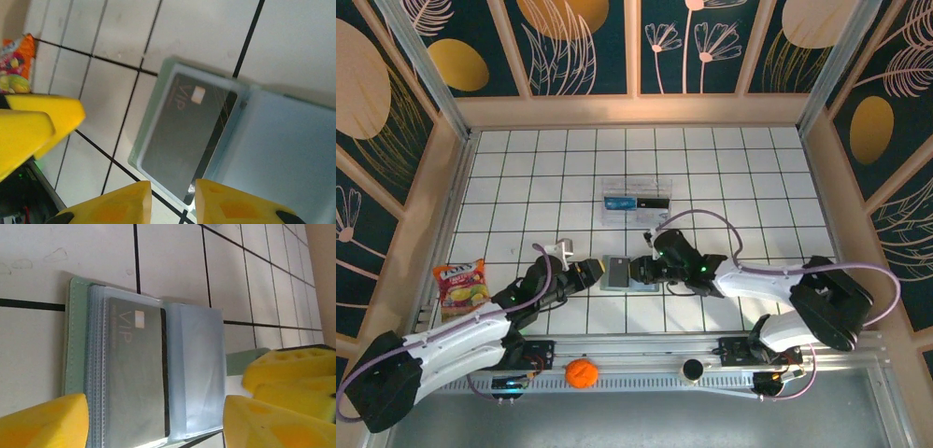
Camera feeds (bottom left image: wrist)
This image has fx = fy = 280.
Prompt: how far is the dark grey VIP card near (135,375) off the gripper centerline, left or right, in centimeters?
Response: 1.1 left

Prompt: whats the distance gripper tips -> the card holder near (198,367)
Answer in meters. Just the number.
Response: 0.135

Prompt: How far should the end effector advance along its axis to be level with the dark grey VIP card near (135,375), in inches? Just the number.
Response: 2.6

